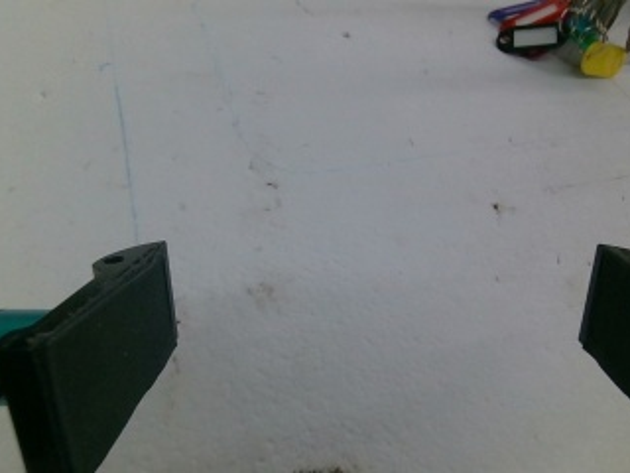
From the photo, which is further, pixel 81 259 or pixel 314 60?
pixel 314 60

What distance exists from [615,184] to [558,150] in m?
0.04

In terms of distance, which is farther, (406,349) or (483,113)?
(483,113)

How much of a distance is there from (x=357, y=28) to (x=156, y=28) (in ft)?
0.43

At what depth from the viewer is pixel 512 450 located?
15.1 centimetres

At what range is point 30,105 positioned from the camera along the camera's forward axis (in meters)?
0.21

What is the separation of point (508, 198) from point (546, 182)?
3.2cm

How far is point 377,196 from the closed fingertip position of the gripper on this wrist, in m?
0.10

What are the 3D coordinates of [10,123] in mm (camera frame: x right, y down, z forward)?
(-140, -52, 202)

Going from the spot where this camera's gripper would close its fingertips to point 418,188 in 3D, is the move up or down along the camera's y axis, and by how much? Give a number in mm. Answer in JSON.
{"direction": "up", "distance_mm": 32}

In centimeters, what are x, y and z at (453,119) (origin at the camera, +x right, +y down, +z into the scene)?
(8.4, -7.1, 25.4)

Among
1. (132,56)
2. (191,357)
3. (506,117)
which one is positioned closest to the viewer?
(191,357)

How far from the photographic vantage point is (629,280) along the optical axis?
0.264ft

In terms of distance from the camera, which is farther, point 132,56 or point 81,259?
point 132,56

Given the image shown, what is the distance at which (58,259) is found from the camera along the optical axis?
16.9 centimetres

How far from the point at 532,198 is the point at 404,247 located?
87 millimetres

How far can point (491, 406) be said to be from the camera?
0.522 ft

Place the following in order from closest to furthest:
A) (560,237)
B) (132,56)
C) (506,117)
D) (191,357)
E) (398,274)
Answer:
(191,357) < (398,274) < (560,237) < (132,56) < (506,117)

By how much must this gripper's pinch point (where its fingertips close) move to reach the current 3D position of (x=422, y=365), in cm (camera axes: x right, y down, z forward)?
(2.7, 4.3, 5.2)

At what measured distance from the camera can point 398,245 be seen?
195mm

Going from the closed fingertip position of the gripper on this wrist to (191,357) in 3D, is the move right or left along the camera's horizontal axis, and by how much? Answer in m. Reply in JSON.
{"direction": "left", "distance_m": 0.059}

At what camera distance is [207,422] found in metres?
0.14

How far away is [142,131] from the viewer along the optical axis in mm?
211

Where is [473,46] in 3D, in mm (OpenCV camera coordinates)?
(116, -139, 306)

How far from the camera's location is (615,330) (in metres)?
0.08

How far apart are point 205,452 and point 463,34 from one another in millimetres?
318

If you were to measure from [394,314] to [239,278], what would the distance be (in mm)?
65
